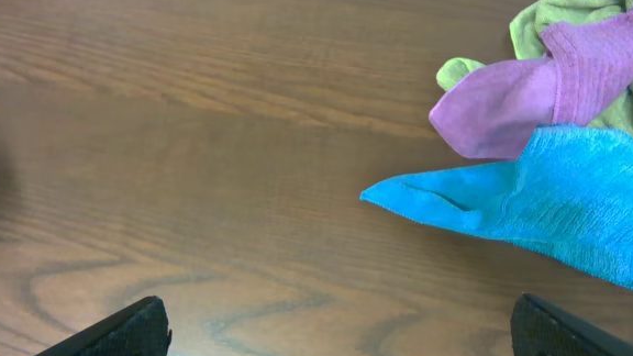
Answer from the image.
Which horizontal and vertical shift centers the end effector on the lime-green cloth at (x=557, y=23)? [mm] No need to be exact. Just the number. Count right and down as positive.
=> (+228, -79)
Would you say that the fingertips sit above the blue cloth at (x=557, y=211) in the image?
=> no
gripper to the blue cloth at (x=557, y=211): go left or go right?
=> right
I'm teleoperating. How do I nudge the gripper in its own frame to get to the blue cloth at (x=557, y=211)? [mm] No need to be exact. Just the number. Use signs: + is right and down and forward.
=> (+209, +84, +226)
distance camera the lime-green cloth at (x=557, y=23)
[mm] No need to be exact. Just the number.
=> 363
